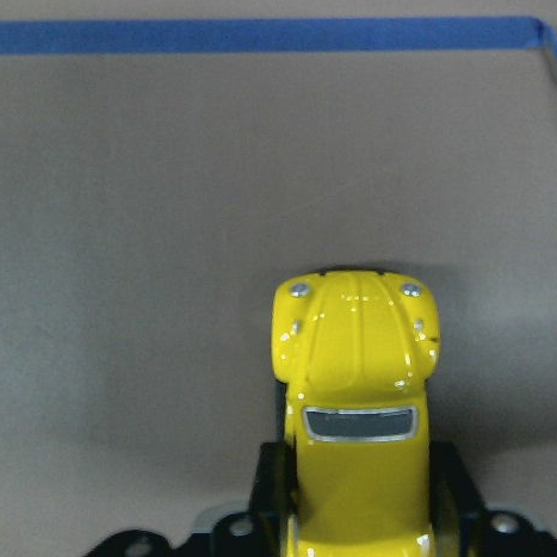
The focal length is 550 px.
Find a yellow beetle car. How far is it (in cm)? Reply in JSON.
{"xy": [356, 333], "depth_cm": 14.5}
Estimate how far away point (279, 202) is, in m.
0.175
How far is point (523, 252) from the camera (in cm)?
17.8
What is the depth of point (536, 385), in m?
0.181
